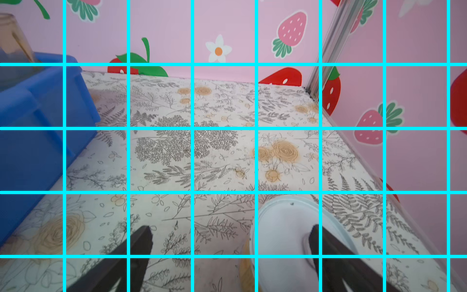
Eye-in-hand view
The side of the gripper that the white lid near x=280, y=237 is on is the right.
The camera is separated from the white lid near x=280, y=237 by 5 inches.
